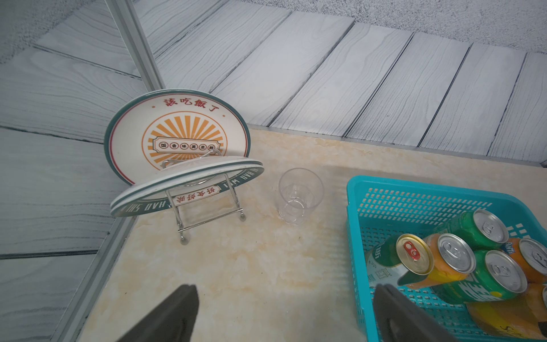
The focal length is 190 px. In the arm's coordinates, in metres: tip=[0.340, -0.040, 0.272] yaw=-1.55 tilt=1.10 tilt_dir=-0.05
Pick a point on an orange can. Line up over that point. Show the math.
Orange can: at (454, 262)
Going straight down, the gripper lands at: (258, 315)
Error right in the picture ≈ 0.266 m
Error up in the picture ≈ 0.053 m
Picture right, in the arm's axes = (cos(yaw), sin(yaw)) = (cos(-1.55), sin(-1.55)) = (0.021, -1.000)
Picture up, in the arm's axes = (-sin(yaw), cos(yaw)) = (1.000, 0.021)
Move = error right · picture right + error up · picture up = 0.266 · (0.021, -1.000) + 0.053 · (1.000, 0.021) = (0.059, -0.265) m
Goal = tip + move = (0.340, -0.040) + (0.059, -0.265) = (0.399, -0.305) m
Length of the move = √(0.059² + (-0.265)²) = 0.271 m
Lined up before moving (within 0.02 m)? 0.271 ≥ 0.02, so no
